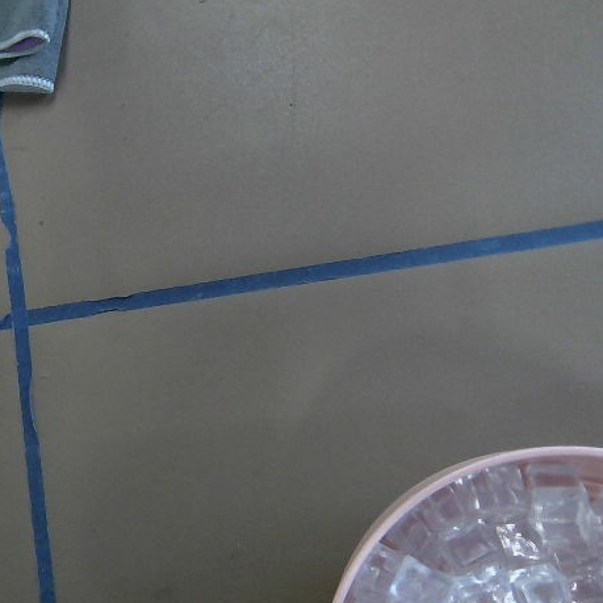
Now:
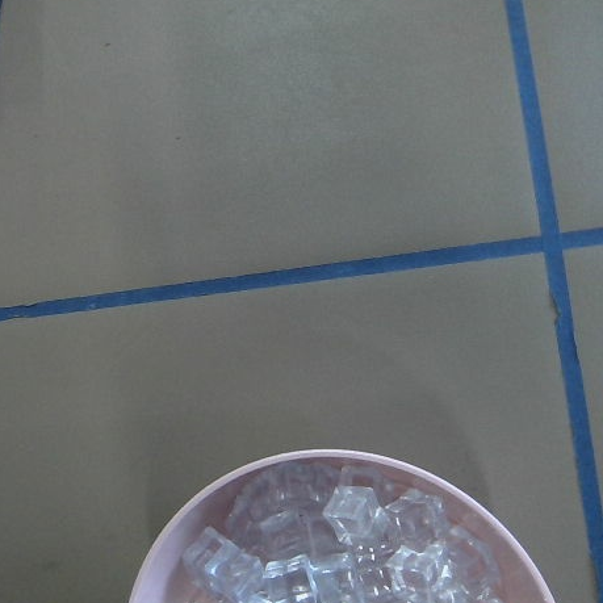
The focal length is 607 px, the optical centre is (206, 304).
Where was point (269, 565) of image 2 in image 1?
[458, 582]
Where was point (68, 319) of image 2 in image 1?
[172, 312]
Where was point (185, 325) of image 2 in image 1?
[310, 313]
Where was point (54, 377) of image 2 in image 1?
[158, 378]
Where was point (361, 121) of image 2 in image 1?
[501, 83]
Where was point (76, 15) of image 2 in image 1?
out of view
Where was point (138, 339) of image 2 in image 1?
[255, 331]
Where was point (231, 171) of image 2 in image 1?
[355, 140]
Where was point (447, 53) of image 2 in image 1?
[591, 8]
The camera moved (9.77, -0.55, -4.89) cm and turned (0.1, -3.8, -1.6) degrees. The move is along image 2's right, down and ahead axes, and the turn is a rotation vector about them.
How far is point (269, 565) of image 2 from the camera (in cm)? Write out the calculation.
Same point in image 1: (458, 582)
Lens distortion: small
Without the rotation = (458, 582) rotated by (-0.1, 3.8, 1.6) degrees = (499, 599)
Disparity in x = 499 − 269 = 230 px
Pixels from centre = 499 − 206 = 293 px
Depth = (focal length × move right − pixels from centre × move ahead) ÷ disparity = (607 × 9.77 − 293 × (-4.89)) ÷ 230 = (5930.39 − (-1432.77)) ÷ 230 = 7363.16 ÷ 230 = 32.0 cm
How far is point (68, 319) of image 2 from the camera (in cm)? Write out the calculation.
Same point in image 1: (172, 312)
Lens distortion: small
Without the rotation = (172, 312) rotated by (-0.1, 3.8, 1.6) degrees = (212, 313)
Disparity in x = 212 − 68 = 144 px
Pixels from centre = 212 − 206 = 6 px
Depth = (focal length × move right − pixels from centre × move ahead) ÷ disparity = (607 × 9.77 − 6 × (-4.89)) ÷ 144 = (5930.39 − (-29.34)) ÷ 144 = 5959.73 ÷ 144 = 41.4 cm
